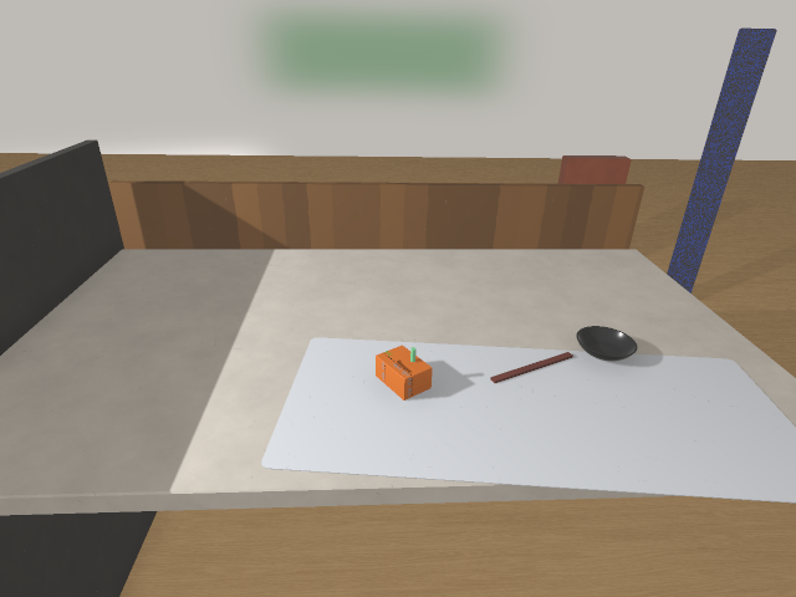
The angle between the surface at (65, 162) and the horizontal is 90 degrees.
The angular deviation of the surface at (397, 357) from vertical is 86 degrees.
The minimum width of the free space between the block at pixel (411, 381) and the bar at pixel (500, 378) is 9 centimetres.
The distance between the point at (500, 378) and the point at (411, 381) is 13 centimetres.
